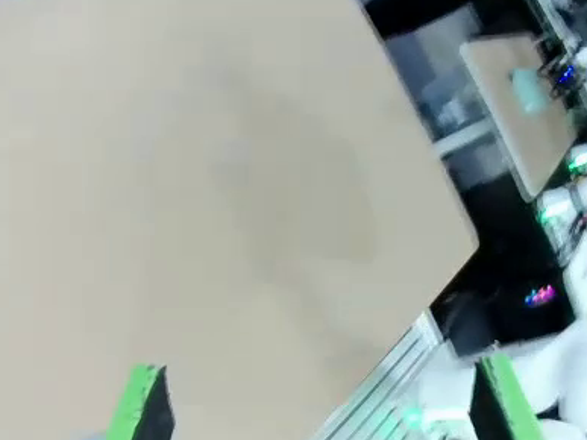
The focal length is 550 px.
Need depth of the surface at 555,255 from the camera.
187cm.
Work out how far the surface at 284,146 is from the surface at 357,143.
18cm.
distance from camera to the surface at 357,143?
89cm.
